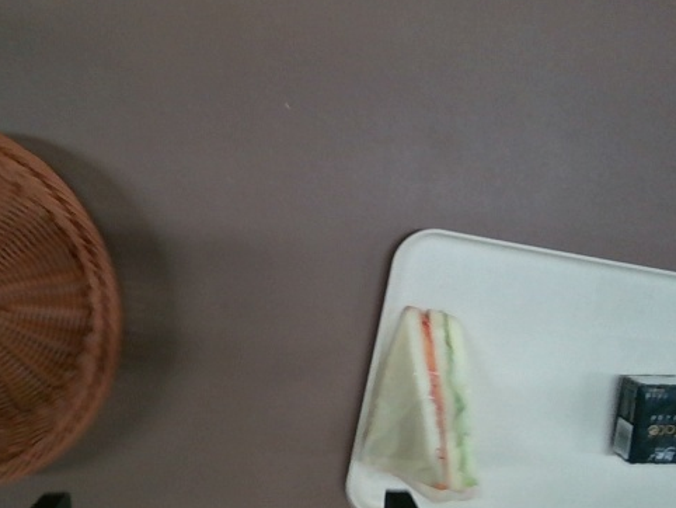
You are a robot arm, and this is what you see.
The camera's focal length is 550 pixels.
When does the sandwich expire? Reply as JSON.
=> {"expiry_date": null, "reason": "can't tell from the photo"}
Tell me the distance from the viewpoint to the tray @ (554, 316). Answer in cm.
=> 48.1
From the sandwich @ (427, 406), how far is the surface at (369, 37)? Answer in cm.
=> 30.7
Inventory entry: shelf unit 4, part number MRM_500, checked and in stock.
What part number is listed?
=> The part number listed is MRM_500.
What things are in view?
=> Basket, tray, sandwich, small dark box
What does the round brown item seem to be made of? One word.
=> Wicker
